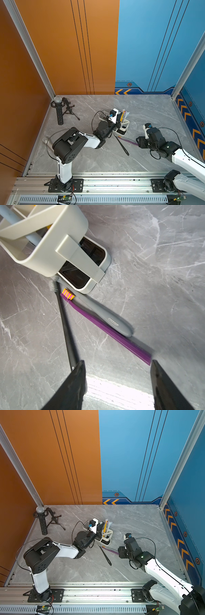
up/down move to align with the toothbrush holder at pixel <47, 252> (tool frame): 6.8 cm up
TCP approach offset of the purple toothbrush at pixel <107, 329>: 8.3 cm
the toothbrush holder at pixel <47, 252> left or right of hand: Left
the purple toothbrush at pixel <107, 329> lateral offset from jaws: 1.6 cm left
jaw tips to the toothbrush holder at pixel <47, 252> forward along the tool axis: 6.6 cm
